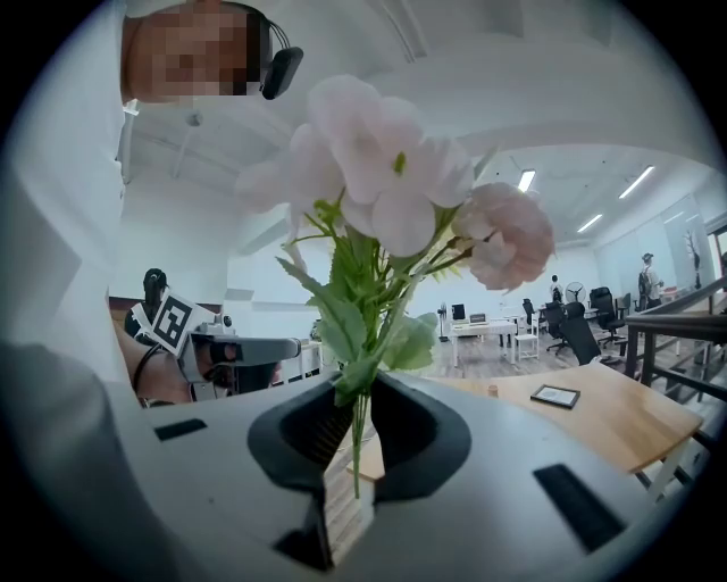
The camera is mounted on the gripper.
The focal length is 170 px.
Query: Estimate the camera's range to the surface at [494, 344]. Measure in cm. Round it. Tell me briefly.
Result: In this image, the depth of the surface at [494, 344] is roughly 352 centimeters.
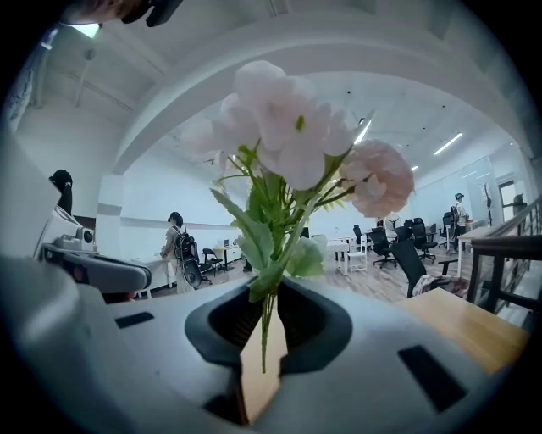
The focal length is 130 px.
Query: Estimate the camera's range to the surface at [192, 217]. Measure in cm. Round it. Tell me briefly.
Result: In this image, the depth of the surface at [192, 217] is roughly 286 centimeters.
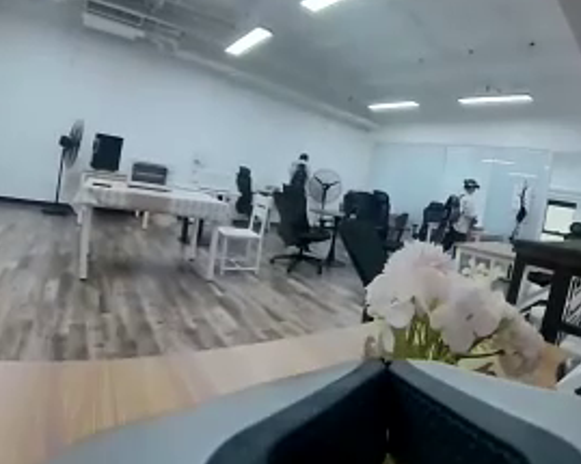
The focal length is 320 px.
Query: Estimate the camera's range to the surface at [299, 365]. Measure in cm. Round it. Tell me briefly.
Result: In this image, the depth of the surface at [299, 365] is roughly 56 centimeters.
